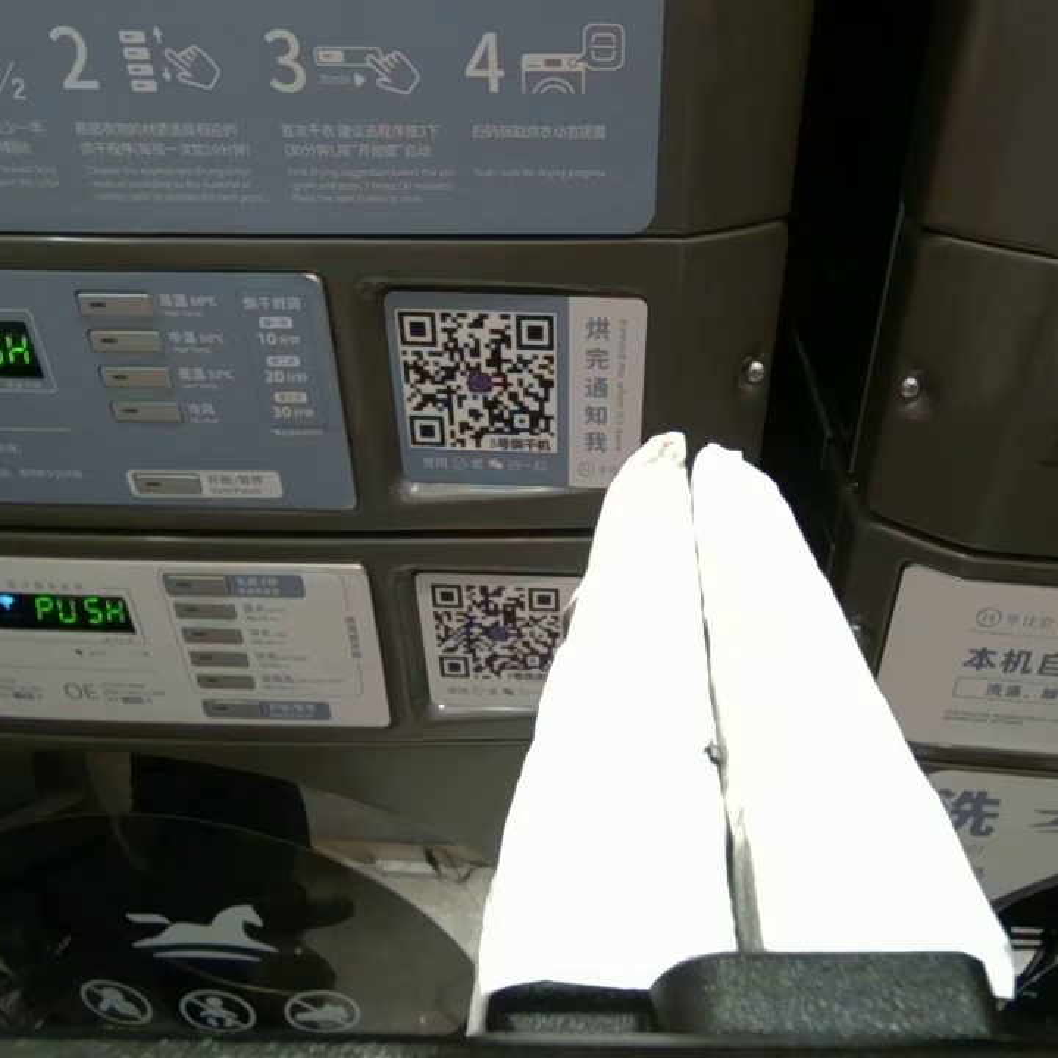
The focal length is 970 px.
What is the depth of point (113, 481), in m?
0.41
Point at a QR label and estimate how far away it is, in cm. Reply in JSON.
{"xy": [491, 612], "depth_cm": 45.8}
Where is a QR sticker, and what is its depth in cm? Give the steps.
Position in the image: (478, 357)
Edges: (403, 380), (557, 380)
Span in the image = 557 - 403 = 154 px
True span ≈ 6.2 cm
Distance from the camera = focal length * true span / span in the image = 970 * 6.2 / 154 = 39.1 cm
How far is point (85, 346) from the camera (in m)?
0.37
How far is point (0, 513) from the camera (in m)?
0.42
